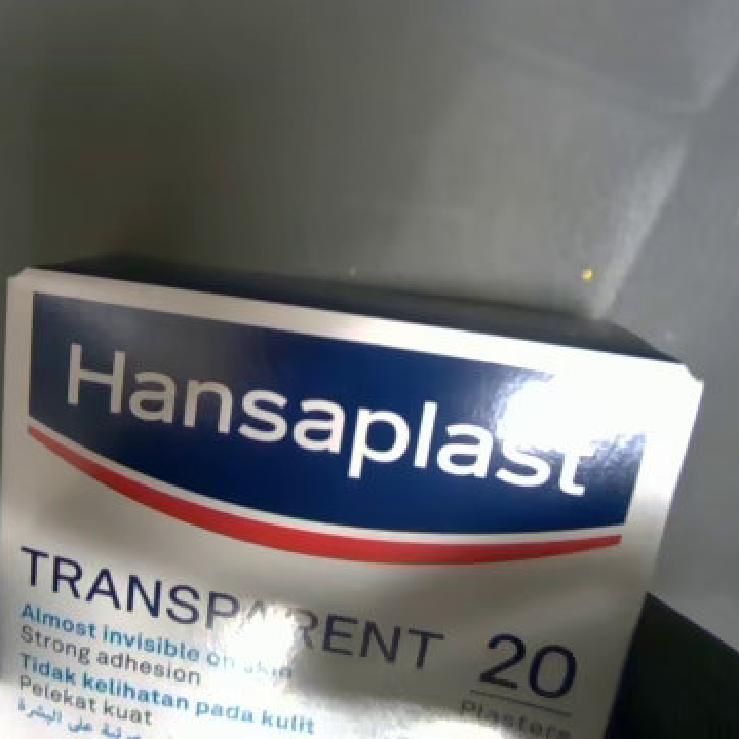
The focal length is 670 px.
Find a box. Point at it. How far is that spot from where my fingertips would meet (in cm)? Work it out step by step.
Where the fingertips would meet: at (272, 608), depth ≈ 9.5 cm
Box: at (343, 475), depth ≈ 7.0 cm
Ahead = object depth - fingertip depth = 7.0 - 9.5 = -2.5 cm
Right of the fingertips ≈ 0.8 cm
Down from the fingertips ≈ -2.3 cm
Distance = sqrt(ahead^2 + right^2 + down^2) = sqrt((-2.5)^2 + 0.8^2 + (-2.3)^2) = 3.5 cm
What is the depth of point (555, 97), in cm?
8.9
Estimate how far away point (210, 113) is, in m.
0.096
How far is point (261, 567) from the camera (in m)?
0.074
